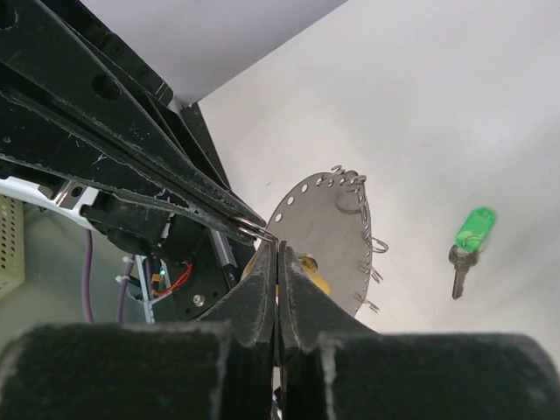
<question>Depth estimate for point (72, 227), please. A rough figure will do.</question>
<answer>24 in.</answer>
<question>Depth estimate for point (536, 220), please. A rough figure will do.</question>
<answer>13 in.</answer>
<question>Depth estimate for point (248, 98), please. A rough figure will do.</question>
<answer>23 in.</answer>
<question>Depth estimate for point (480, 217), please. A rough figure will do.</question>
<answer>14 in.</answer>
<question>Depth estimate for point (408, 115), please. A rough figure will do.</question>
<answer>18 in.</answer>
<question>Depth estimate for point (14, 309), please. A rough figure will do.</question>
<answer>23 in.</answer>
<question>Distance between point (500, 174) and point (408, 115) please
A rough figure will do.</question>
<answer>5 in.</answer>
<question>Work out how far point (500, 174) is from the camera's viewpoint. A rough figure will do.</question>
<answer>15 in.</answer>
